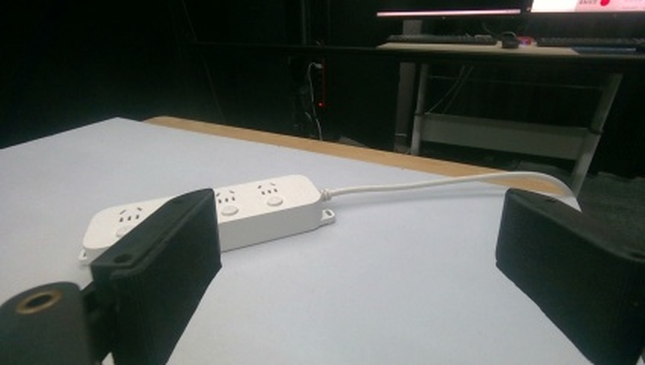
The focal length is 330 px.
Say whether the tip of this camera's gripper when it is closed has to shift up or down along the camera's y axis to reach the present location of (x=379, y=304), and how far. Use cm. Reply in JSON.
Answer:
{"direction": "down", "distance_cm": 8.3}

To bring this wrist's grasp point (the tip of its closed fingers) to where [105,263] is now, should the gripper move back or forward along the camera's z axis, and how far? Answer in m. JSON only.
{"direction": "back", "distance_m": 0.054}

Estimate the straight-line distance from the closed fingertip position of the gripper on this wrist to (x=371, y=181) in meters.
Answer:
0.311

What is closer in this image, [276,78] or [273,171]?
[273,171]

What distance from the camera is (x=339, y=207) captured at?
0.366 m

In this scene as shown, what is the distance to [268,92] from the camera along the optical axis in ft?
5.627

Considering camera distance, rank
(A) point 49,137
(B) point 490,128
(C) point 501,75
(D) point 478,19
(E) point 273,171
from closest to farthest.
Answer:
(E) point 273,171, (A) point 49,137, (D) point 478,19, (B) point 490,128, (C) point 501,75

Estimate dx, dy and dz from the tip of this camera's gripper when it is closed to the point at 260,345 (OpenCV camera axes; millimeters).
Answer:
(-48, 98, 98)

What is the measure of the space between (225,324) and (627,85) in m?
2.209

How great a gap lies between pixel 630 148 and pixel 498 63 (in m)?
1.328

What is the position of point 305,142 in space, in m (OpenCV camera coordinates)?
(-0.031, -0.073, 0.604)

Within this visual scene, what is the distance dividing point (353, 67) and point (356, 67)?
0.020m

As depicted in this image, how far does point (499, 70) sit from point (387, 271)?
6.338 feet

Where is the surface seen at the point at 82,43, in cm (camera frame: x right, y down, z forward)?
(-76.9, -44.7, 105.5)

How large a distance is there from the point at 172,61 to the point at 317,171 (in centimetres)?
130.8

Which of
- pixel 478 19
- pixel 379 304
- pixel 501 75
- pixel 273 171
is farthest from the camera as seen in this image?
pixel 501 75

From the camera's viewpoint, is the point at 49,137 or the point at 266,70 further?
the point at 266,70

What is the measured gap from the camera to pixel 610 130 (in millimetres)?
1736

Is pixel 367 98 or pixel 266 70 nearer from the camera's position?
pixel 266 70

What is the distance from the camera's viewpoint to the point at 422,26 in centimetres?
165.3

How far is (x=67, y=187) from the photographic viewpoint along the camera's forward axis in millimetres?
410

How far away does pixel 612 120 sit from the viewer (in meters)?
1.719

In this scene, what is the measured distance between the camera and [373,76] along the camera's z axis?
2092 mm

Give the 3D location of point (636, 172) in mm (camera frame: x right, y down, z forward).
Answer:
(1675, -52, 1751)

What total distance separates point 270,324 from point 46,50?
116.9 cm

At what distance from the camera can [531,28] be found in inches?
57.79

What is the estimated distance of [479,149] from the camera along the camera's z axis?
6.432 ft
